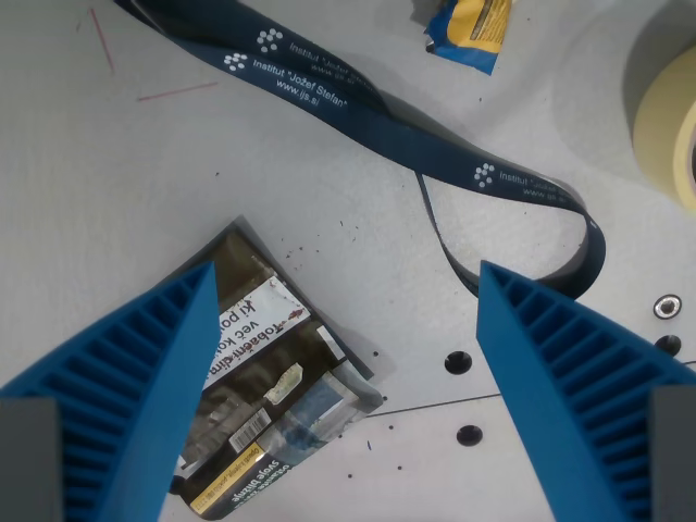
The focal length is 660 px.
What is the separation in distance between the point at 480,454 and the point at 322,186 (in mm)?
225

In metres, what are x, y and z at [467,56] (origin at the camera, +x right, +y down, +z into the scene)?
(0.057, -0.104, 0.324)

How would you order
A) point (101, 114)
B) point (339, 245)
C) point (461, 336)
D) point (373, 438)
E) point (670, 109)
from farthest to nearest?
point (373, 438) > point (461, 336) > point (339, 245) > point (101, 114) > point (670, 109)

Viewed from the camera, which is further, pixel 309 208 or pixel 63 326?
pixel 63 326

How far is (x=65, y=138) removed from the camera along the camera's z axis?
0.360 m

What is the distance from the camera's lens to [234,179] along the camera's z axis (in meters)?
0.374

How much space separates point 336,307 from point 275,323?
0.039 m

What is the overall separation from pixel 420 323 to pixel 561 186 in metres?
0.119

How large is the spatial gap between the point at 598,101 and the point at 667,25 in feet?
0.161

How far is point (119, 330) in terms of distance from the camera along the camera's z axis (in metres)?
0.116

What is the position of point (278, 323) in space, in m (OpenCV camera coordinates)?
(-0.045, 0.035, 0.408)

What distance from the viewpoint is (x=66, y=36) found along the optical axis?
0.339 meters

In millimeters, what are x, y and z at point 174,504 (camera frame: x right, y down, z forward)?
(-126, 169, 472)

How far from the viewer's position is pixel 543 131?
36.7 centimetres

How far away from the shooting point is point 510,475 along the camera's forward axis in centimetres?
47.2

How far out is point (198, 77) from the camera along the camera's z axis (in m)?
0.349

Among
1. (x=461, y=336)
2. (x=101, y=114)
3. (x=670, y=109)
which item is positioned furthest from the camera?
(x=461, y=336)

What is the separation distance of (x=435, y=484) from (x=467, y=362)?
0.341ft

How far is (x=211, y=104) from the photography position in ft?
1.166

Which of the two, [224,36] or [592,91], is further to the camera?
[592,91]

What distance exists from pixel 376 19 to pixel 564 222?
16.0 centimetres

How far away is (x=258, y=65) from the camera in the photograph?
0.340 m

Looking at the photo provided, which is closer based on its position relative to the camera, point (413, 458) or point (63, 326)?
point (63, 326)
